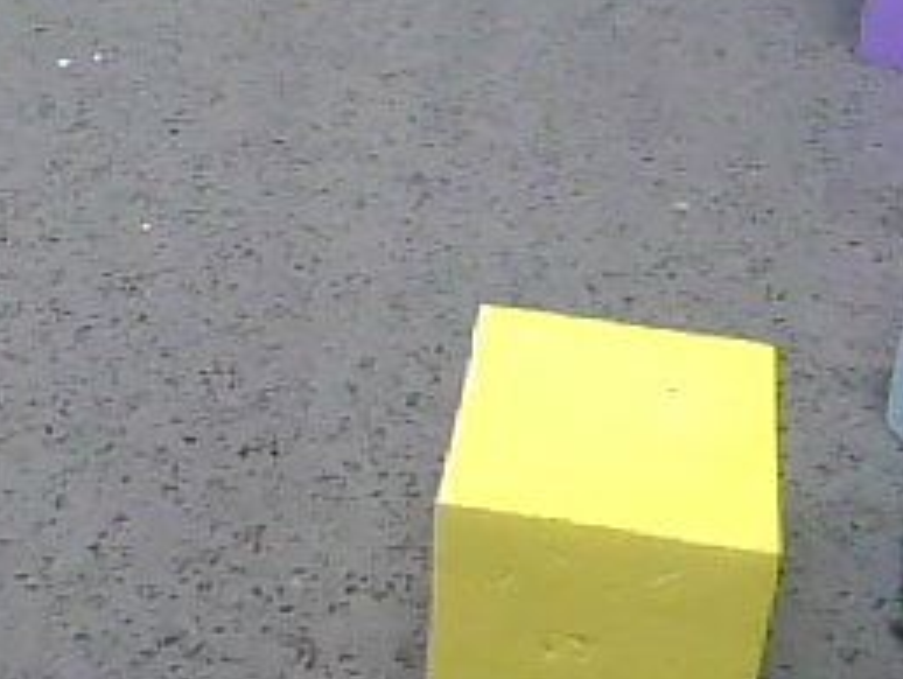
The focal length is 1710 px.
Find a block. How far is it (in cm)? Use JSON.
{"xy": [610, 530], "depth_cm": 29.9}
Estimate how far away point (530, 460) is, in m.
0.313
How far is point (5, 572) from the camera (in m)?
0.372
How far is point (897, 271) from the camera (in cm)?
47.4
